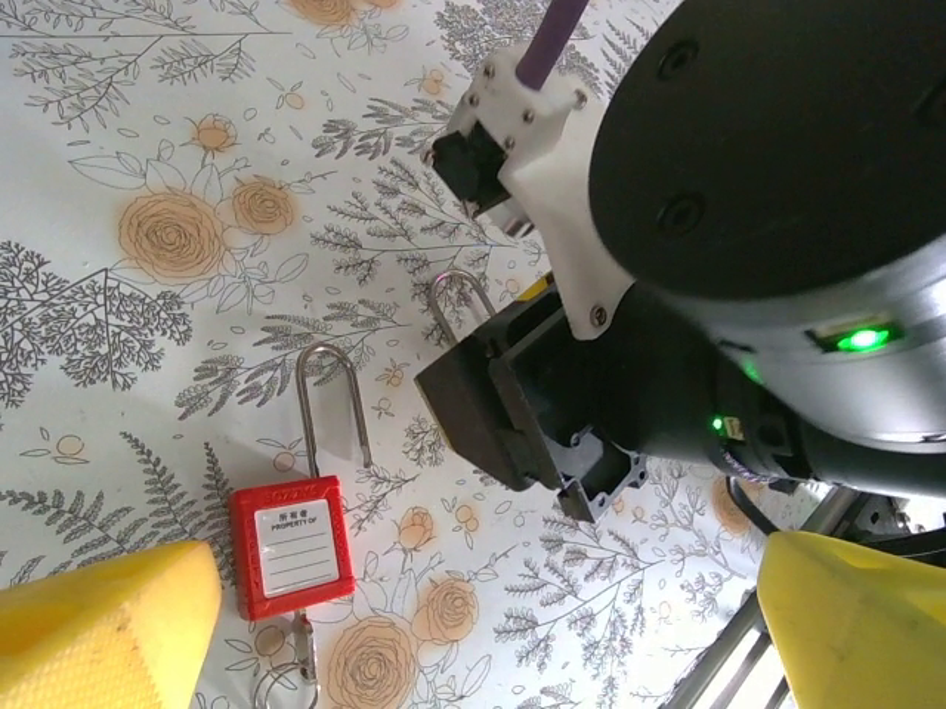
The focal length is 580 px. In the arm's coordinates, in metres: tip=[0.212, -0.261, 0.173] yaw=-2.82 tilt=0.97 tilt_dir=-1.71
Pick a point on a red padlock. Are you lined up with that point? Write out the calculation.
Red padlock: at (291, 551)
Going straight down, the gripper lands at: (274, 578)
Gap right in the picture ≈ 0.005 m
Gap up in the picture ≈ 0.009 m
Picture right, in the arm's axes = (cos(yaw), sin(yaw)) = (cos(-2.82), sin(-2.82)) = (-0.949, -0.316)
Picture up, in the arm's axes = (-sin(yaw), cos(yaw)) = (0.316, -0.949)
Move = gap right · picture right + gap up · picture up = 0.005 · (-0.949, -0.316) + 0.009 · (0.316, -0.949) = (-0.002, -0.010) m
Goal = tip + move = (0.212, -0.261) + (-0.002, -0.010) = (0.210, -0.271) m
Distance to move = √((-0.002)² + (-0.010)²) = 0.010 m
Lined up (within 0.02 m)? 0.010 < 0.02, so yes
